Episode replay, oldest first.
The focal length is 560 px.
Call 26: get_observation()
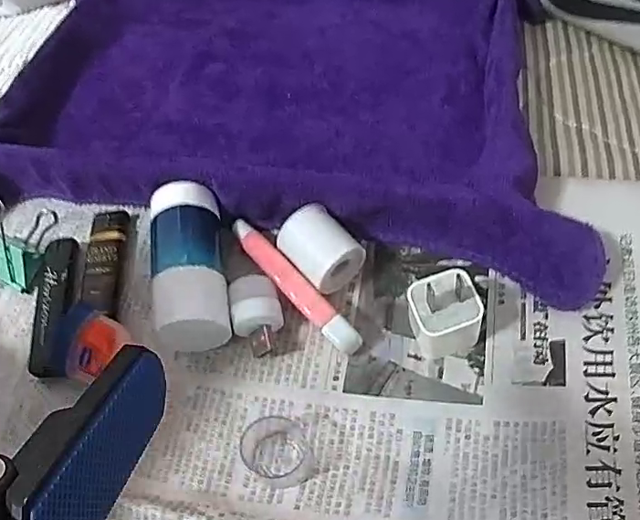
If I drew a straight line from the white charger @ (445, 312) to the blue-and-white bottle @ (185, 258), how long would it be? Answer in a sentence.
Going straight from the white charger @ (445, 312) to the blue-and-white bottle @ (185, 258) covers 11.5cm.
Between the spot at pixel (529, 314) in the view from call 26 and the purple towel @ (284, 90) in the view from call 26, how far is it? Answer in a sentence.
From the purple towel @ (284, 90) in the view from call 26 to the spot at pixel (529, 314) in the view from call 26 it is 20.1cm.
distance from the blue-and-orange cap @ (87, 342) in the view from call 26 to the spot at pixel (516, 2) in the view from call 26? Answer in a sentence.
The straight-line distance between the blue-and-orange cap @ (87, 342) in the view from call 26 and the spot at pixel (516, 2) in the view from call 26 is 31.0cm.
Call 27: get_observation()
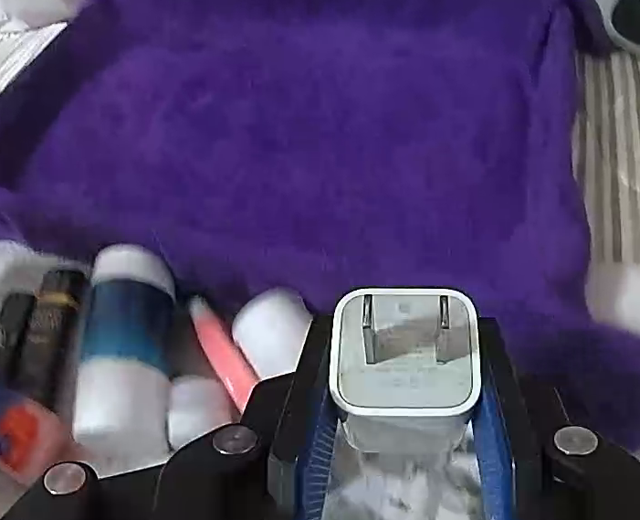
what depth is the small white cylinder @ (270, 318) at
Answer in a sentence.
Relative to the camera, the small white cylinder @ (270, 318) sits at a depth of 19.0cm.
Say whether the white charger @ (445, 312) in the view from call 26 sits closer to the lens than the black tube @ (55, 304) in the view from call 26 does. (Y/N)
Y
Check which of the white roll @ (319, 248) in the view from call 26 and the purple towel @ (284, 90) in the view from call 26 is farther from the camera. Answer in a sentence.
Depth comparison of the white roll @ (319, 248) in the view from call 26 and the purple towel @ (284, 90) in the view from call 26: the farther is the purple towel.
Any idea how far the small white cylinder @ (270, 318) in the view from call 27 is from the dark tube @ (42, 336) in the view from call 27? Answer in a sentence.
In the real scene, the small white cylinder @ (270, 318) in the view from call 27 and the dark tube @ (42, 336) in the view from call 27 are separated by 11.7cm, point to point.
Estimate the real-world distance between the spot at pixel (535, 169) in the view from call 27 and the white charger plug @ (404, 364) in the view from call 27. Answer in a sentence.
The estimated distance from the white charger plug @ (404, 364) in the view from call 27 to the spot at pixel (535, 169) in the view from call 27 is 13.4cm.
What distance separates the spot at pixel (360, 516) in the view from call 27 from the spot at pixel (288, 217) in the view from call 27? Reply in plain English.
Straight-line distance, the spot at pixel (360, 516) in the view from call 27 to the spot at pixel (288, 217) in the view from call 27: 13.0cm.
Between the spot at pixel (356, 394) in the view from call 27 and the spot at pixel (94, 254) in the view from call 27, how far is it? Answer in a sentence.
The Euclidean distance from the spot at pixel (94, 254) in the view from call 27 to the spot at pixel (356, 394) in the view from call 27 measures 18.1cm.
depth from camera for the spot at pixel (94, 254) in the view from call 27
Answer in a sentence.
The spot at pixel (94, 254) in the view from call 27 appears at a camera distance of 24.0cm.
